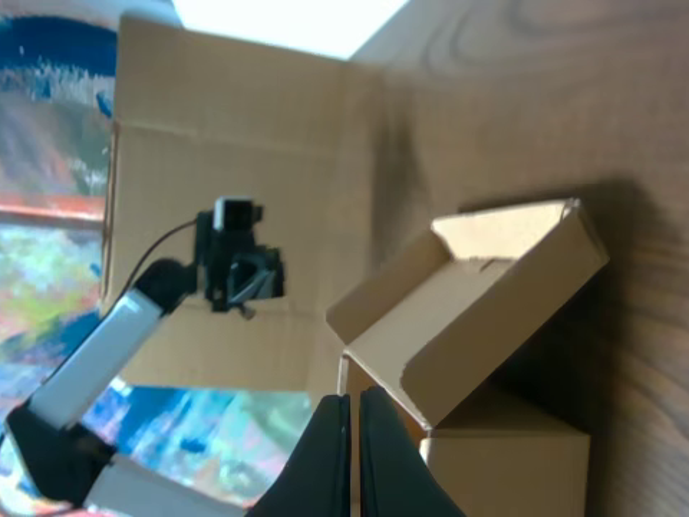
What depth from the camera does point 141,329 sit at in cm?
59.8

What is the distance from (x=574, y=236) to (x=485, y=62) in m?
0.22

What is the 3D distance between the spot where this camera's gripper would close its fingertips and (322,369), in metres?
0.97

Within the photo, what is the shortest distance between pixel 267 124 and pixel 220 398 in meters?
0.69

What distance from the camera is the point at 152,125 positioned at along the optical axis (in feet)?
3.28

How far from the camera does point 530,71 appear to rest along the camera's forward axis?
1.100ft

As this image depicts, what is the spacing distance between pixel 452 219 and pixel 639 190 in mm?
165

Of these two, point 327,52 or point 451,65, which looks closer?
point 451,65

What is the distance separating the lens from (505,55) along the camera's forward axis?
36.8 centimetres

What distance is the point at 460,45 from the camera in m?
0.45

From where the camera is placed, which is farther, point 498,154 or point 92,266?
point 92,266

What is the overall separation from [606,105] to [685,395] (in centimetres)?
15.8

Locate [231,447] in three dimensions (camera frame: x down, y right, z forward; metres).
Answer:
(0.492, -0.293, 1.218)

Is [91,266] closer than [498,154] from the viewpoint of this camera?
No

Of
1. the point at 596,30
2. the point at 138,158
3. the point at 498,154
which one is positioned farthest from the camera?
the point at 138,158

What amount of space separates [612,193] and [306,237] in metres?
0.87

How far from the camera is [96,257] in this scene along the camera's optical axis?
1055 mm

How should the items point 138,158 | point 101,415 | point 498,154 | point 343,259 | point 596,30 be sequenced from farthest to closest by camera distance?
point 101,415, point 138,158, point 343,259, point 498,154, point 596,30

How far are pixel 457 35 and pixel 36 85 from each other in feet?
3.00

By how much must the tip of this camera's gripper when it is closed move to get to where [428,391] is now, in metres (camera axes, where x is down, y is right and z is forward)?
(0.030, 0.039, 0.132)

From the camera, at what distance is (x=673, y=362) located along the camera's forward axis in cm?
20.8

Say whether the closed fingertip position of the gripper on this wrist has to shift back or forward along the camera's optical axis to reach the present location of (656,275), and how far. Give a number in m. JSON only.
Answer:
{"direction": "forward", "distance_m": 0.126}

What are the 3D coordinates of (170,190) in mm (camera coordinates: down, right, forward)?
(-150, -383, 1029)

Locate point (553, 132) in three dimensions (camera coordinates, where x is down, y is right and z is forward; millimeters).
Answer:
(-83, 139, 305)

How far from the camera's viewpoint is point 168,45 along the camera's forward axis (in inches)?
38.29

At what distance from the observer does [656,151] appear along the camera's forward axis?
225mm

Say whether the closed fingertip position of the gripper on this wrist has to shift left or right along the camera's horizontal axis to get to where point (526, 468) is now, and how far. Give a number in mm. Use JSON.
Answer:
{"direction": "right", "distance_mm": 94}
